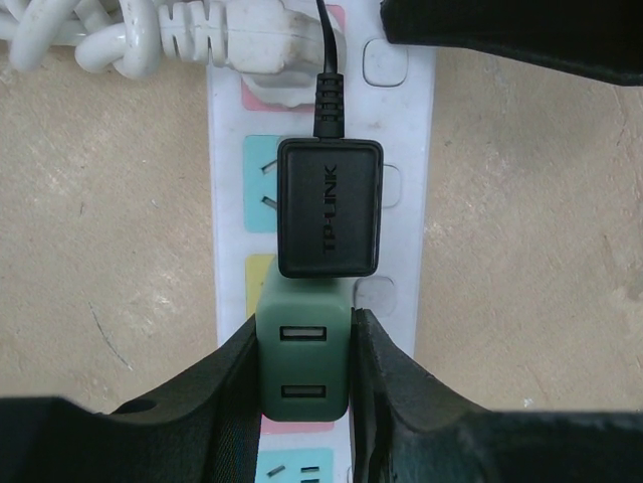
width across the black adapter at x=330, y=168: 2.5 centimeters
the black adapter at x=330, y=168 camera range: 10.4 centimeters
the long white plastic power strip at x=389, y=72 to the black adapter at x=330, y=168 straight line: 6.2 centimeters
